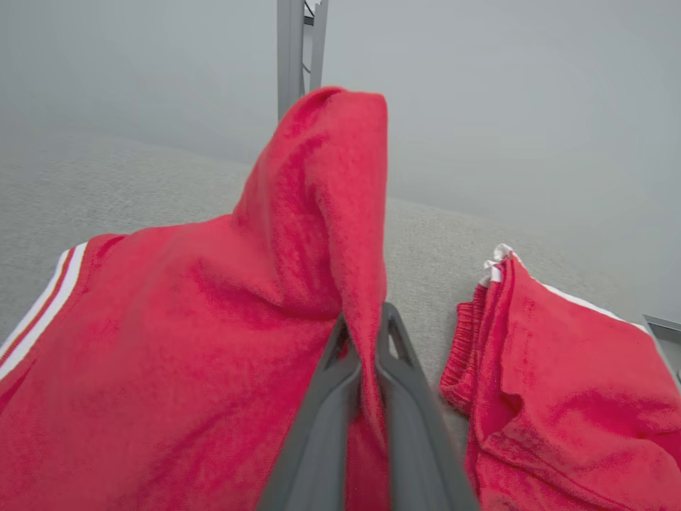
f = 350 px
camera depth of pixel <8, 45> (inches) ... 24.3
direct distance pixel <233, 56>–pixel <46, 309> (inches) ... 19.4
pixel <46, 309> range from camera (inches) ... 8.2
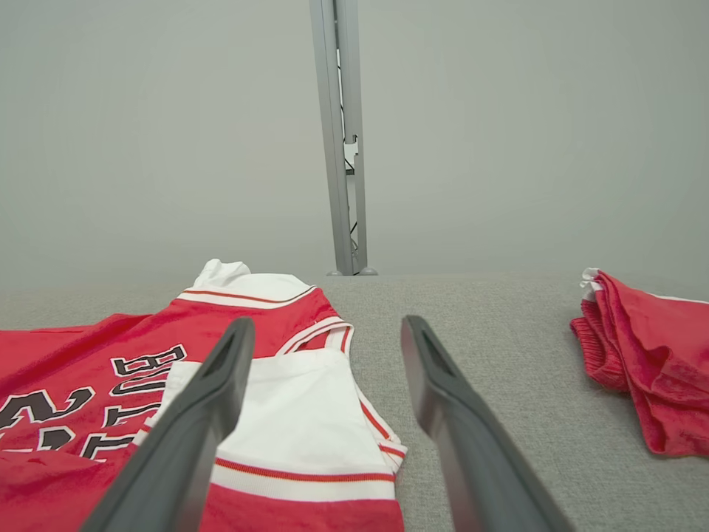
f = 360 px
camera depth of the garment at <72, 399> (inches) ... 10.2
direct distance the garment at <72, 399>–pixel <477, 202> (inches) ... 26.8
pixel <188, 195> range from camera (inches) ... 29.0
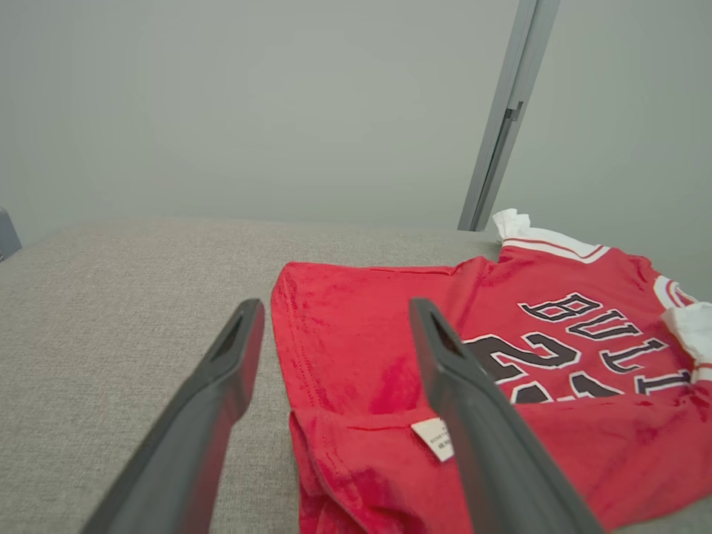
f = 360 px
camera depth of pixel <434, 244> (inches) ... 16.8
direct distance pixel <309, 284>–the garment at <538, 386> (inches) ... 7.0
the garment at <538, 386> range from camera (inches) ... 9.1
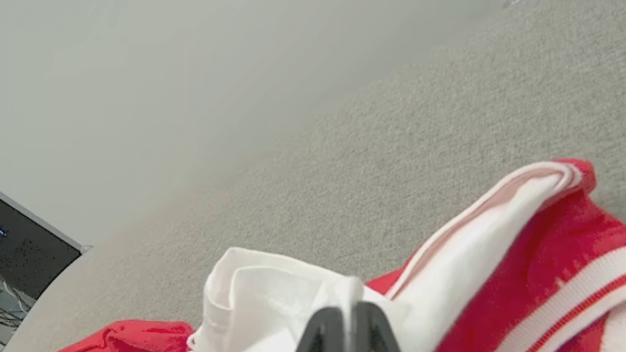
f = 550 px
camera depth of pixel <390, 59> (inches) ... 28.5
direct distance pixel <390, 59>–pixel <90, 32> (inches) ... 16.5
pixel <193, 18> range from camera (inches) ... 30.0
